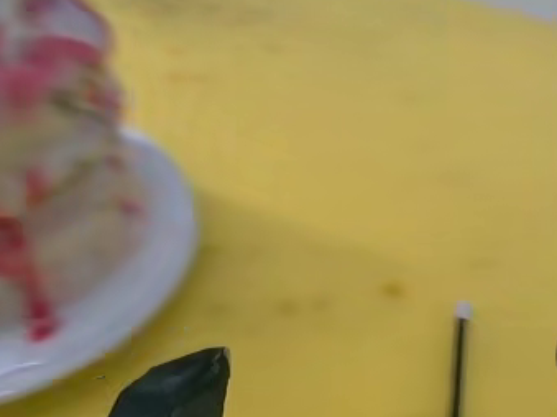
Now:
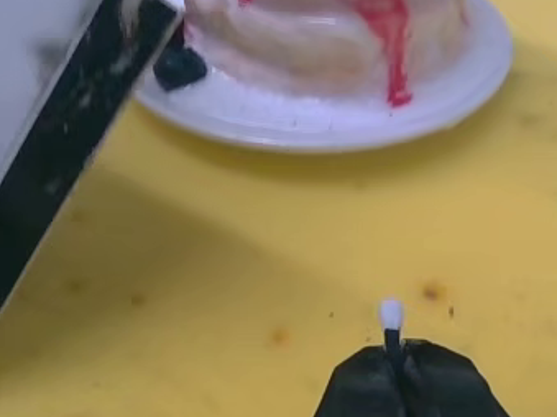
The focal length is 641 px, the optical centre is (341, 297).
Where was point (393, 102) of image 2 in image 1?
[36, 335]
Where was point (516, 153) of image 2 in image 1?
hidden
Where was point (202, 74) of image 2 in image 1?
out of view
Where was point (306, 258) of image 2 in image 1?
out of view
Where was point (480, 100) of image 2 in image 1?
[144, 315]
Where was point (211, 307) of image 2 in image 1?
out of view
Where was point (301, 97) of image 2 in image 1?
out of view
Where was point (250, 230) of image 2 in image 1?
out of view
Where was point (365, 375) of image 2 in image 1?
on the gripper
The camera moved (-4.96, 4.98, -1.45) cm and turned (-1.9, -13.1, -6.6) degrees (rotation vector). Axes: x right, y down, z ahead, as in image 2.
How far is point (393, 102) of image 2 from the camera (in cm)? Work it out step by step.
Same point in image 1: (36, 335)
Lens distortion: small
Without the rotation = (36, 335) rotated by (1.9, 13.1, 6.6) degrees = (200, 287)
Disparity in x = 200 - 393 = -193 px
Pixels from centre = 200 - 341 = -141 px
Depth = (focal length * move right - pixels from centre * move ahead) / disparity = (641 * (-4.96) - (-141) * (-1.45)) / (-193) = (-3179.36 - 204.45) / (-193) = -3383.81 / (-193) = 17.5 cm
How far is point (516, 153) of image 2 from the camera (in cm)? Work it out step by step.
Same point in image 1: hidden, so can't triangulate
Estimated depth ≈ 18.0 cm
